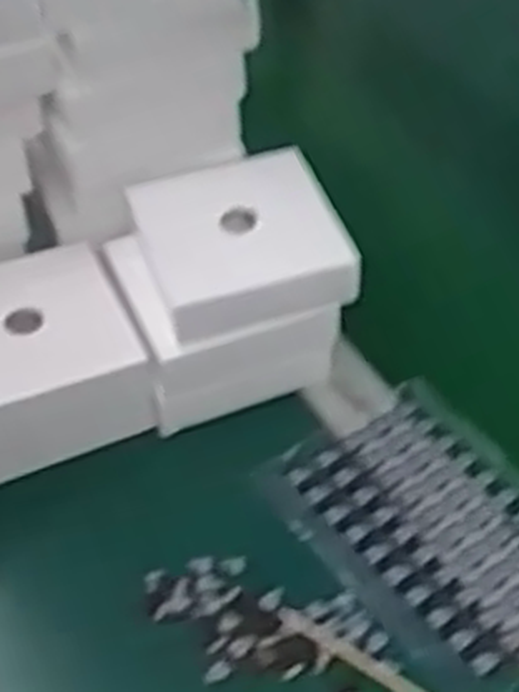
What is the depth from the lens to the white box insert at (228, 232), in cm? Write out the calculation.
Edges: (149, 269), (341, 221)
Actual span parallel to the image plane ≈ 10.9 cm
Apparent span = √((341 − 149)² + (269 − 221)²) = 198 px
Focal length ≈ 1150 px
Depth = focal length × actual span ÷ apparent span = 1150 × 10.9 ÷ 198 = 63.3 cm
